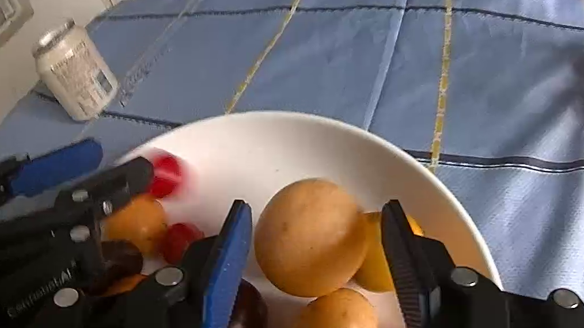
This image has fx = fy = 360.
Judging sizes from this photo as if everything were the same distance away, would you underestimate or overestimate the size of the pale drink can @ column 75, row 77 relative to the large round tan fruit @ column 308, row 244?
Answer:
Underestimate
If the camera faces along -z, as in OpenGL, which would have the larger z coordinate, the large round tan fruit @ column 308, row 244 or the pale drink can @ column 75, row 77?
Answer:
The large round tan fruit
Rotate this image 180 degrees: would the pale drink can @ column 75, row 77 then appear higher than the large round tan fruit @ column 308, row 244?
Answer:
No
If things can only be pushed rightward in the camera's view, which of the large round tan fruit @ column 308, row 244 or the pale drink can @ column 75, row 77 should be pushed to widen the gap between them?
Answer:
The large round tan fruit
